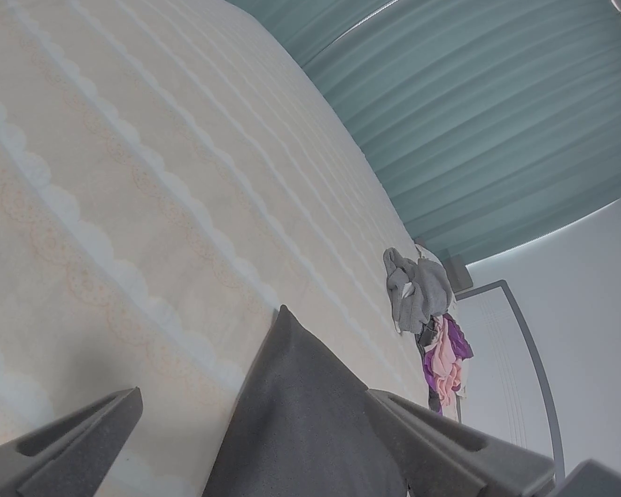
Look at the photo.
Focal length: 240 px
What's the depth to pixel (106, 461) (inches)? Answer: 1.7 inches
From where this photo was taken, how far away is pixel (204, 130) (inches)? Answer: 8.4 inches
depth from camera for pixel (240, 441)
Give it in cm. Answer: 10.7 centimeters
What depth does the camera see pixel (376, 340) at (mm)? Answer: 354 millimeters
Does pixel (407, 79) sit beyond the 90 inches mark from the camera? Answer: No
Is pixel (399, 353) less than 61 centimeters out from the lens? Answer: Yes
